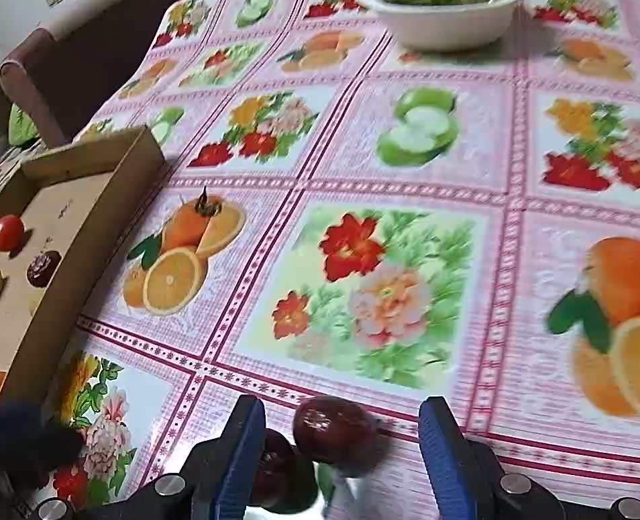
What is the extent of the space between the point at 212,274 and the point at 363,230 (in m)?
0.085

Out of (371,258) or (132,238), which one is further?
(132,238)

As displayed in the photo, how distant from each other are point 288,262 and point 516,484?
15.8cm

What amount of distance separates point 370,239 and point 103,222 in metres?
0.181

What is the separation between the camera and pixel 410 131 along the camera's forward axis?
24.9cm

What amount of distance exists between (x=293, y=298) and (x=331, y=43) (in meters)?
0.295

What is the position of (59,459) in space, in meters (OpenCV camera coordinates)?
(-0.092, 0.066, 0.110)

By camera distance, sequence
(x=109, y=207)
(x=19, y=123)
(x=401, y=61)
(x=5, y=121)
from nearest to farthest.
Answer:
(x=109, y=207) < (x=401, y=61) < (x=19, y=123) < (x=5, y=121)

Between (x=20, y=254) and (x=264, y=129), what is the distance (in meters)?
0.248

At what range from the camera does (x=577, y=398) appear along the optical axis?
0.127 meters

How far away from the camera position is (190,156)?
0.314 metres

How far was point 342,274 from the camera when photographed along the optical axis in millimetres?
196

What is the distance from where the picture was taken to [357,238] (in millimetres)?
207

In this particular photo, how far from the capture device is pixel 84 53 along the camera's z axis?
3.764ft

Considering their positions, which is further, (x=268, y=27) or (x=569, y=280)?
(x=268, y=27)

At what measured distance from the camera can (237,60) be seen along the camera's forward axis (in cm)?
41.2

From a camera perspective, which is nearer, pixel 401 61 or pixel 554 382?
pixel 554 382

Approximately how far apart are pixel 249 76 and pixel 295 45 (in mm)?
64

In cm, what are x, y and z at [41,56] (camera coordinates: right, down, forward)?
(-89.8, -68.1, 99.0)

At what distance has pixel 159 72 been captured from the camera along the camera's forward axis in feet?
1.543

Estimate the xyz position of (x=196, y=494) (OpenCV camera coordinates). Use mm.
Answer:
(-26, 48, 73)

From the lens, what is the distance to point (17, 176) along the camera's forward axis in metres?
0.356

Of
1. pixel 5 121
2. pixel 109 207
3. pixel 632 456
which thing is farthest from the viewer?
pixel 5 121
